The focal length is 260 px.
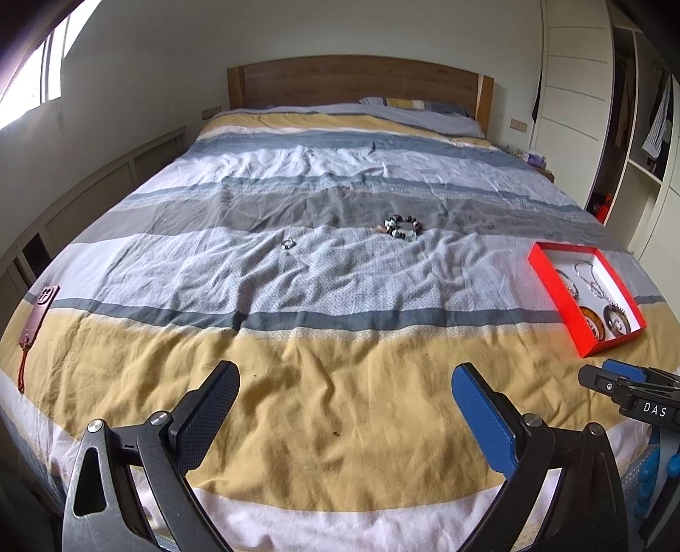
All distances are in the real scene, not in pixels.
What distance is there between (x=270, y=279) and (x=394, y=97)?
1.699 m

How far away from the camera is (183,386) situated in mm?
208

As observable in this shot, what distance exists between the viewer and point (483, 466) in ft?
0.514

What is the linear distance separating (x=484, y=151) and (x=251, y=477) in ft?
4.626

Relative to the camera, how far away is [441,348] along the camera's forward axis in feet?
0.816

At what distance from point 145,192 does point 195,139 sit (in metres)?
1.473

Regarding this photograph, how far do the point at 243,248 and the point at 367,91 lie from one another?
161.9cm

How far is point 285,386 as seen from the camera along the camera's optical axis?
21.5cm

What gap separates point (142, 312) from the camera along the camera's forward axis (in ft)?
0.871

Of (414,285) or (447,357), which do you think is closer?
(447,357)

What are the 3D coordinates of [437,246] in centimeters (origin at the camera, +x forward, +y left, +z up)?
(38.6, -14.2, 6.7)

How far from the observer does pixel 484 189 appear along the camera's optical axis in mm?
609

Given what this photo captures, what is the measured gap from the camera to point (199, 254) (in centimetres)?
35.2

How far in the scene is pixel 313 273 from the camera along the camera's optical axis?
327mm

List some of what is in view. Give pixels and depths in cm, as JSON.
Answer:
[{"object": "bed", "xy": [340, 408], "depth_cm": 20.3}]

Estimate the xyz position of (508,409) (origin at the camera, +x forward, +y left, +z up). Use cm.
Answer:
(6.9, -5.5, -4.1)

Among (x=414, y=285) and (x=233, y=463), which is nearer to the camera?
(x=233, y=463)

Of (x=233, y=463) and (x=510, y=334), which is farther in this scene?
(x=510, y=334)
